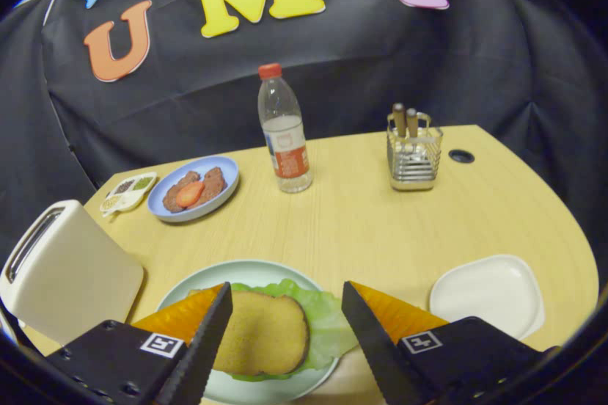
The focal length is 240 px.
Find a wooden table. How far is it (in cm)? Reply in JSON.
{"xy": [370, 222], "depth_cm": 31.4}
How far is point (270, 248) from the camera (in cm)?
31.1
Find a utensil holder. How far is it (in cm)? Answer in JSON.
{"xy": [414, 160], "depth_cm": 32.8}
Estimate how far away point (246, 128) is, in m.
0.70
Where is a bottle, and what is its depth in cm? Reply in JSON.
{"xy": [284, 130], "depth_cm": 34.5}
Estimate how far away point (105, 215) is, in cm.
43.4
